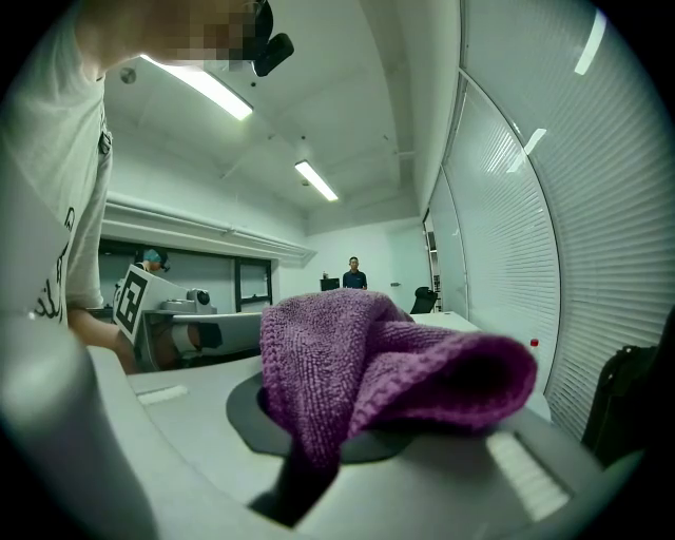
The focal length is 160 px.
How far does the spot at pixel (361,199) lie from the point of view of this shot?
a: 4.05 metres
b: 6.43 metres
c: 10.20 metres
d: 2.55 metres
a
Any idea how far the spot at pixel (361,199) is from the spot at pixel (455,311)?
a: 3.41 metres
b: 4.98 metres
a
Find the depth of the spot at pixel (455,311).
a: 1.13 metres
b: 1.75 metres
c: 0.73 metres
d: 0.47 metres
b
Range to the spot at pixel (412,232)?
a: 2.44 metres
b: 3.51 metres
b
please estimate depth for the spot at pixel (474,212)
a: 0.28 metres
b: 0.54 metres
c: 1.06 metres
c
